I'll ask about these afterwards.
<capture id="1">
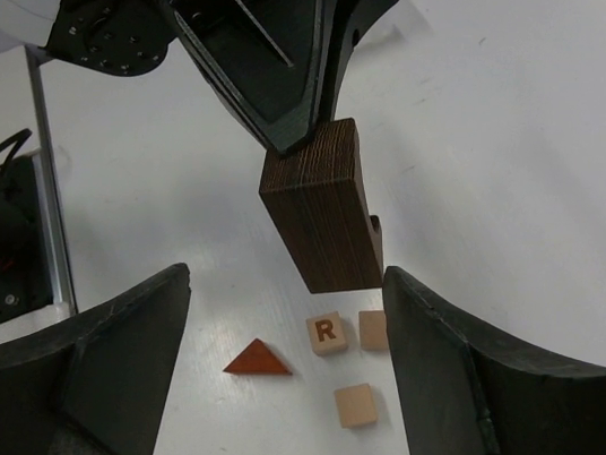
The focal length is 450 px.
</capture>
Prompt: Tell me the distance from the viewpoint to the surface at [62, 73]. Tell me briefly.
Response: Estimated at 60.0 cm.

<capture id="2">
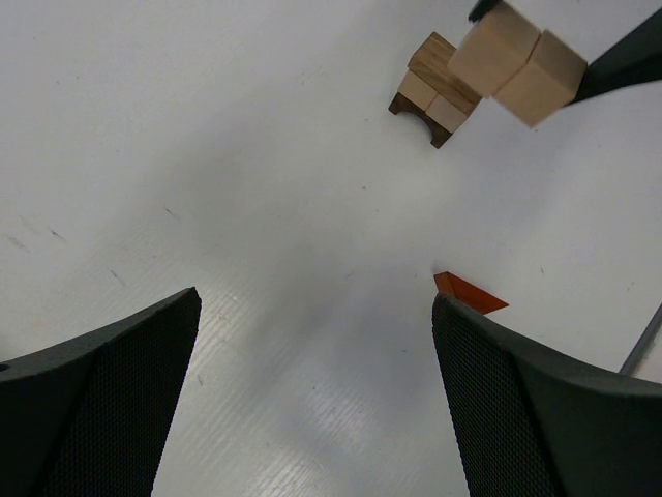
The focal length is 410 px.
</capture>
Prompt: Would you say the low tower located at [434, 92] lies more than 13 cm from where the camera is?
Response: yes

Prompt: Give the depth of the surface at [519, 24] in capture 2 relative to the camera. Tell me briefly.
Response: Looks like 20.1 cm.

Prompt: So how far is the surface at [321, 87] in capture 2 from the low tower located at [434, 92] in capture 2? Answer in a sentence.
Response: I'd say 10.5 cm.

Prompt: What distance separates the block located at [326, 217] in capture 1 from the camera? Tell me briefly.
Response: 13.9 cm.

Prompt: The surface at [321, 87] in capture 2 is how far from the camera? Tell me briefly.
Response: Roughly 36.3 cm.

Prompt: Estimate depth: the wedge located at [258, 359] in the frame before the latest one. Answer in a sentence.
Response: The depth is 39.3 cm.

